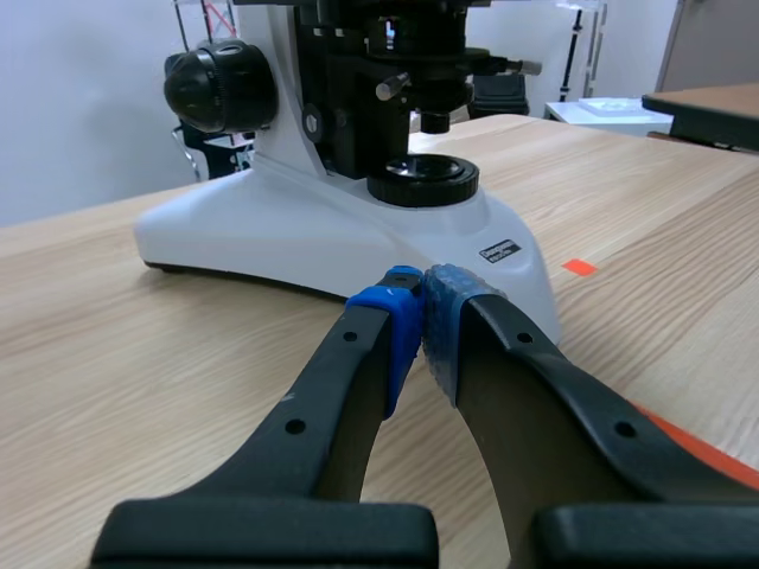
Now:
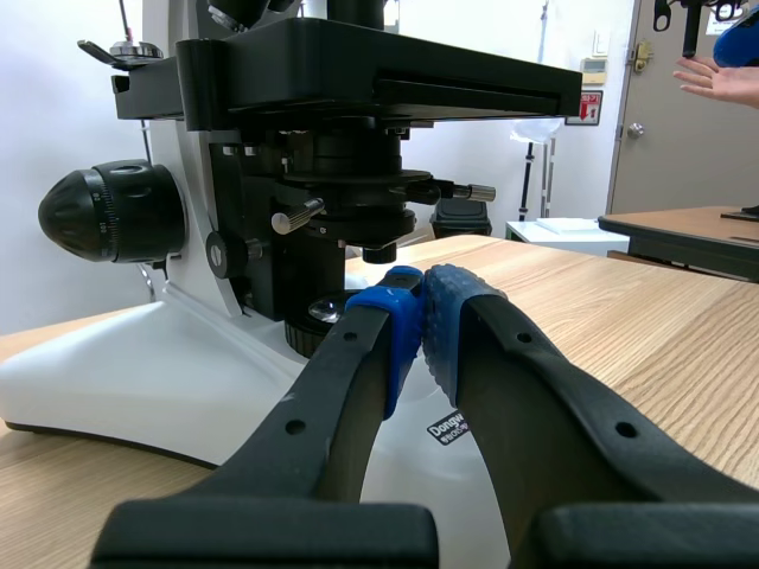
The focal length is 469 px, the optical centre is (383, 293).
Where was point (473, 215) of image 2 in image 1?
[511, 95]
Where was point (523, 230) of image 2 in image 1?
[562, 112]
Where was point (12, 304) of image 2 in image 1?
[72, 186]
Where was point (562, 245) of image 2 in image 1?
[601, 127]
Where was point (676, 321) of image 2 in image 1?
[698, 194]
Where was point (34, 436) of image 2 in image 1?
[166, 274]
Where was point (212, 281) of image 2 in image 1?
[302, 147]
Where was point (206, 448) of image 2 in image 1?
[308, 276]
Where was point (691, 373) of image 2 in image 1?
[700, 236]
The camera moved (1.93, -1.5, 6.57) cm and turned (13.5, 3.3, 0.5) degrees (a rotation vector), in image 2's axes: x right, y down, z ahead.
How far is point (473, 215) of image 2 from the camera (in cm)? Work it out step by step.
In image 1: (511, 95)
Lens distortion: small
Without the rotation = (511, 95) rotated by (-13.5, -3.3, -0.5) degrees = (474, 216)
Parallax in x = 474 - 473 = 1 px, too small to triangulate
Depth ≈ 212.4 cm
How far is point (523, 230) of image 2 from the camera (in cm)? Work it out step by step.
In image 1: (562, 112)
Lens distortion: small
Without the rotation = (562, 112) rotated by (-13.5, -3.3, -0.5) degrees = (521, 231)
Parallax in x = 521 - 523 = -2 px, too small to triangulate
Depth ≈ 167.7 cm
